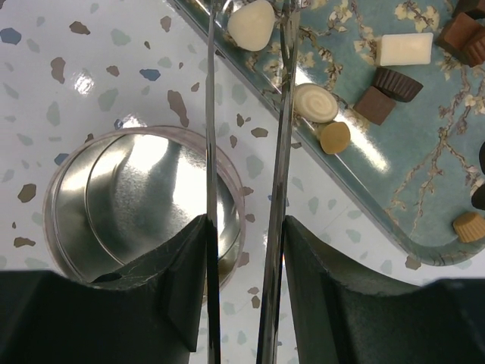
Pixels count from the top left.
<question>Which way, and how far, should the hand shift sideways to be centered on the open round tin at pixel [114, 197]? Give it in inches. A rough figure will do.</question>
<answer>4in left.</answer>
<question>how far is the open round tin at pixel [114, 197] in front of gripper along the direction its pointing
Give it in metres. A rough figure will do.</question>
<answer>0.07m.</answer>
